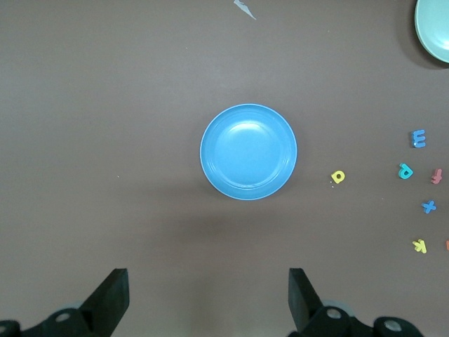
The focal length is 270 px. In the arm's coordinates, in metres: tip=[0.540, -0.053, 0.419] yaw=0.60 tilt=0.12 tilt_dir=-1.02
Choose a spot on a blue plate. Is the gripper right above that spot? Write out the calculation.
Blue plate: at (248, 150)
Spot straight below the gripper: (222, 160)
Gap right in the image ≈ 0.054 m
Gap up in the image ≈ 0.021 m
Image right, in the arm's axes = (cos(yaw), sin(yaw)) = (cos(0.60), sin(0.60)) = (0.825, 0.565)
Image up, in the arm's axes = (-sin(yaw), cos(yaw)) = (-0.565, 0.825)
Move = gap right × image right + gap up × image up = 0.054 × (0.825, 0.565) + 0.021 × (-0.565, 0.825) = (0.033, 0.048) m
Target = tip + move = (0.540, -0.053) + (0.033, 0.048) = (0.573, -0.005) m
Length of the move = √(0.033² + 0.048²) = 0.058 m
Lined up (within 0.02 m)? 0.058 ≥ 0.02, so no
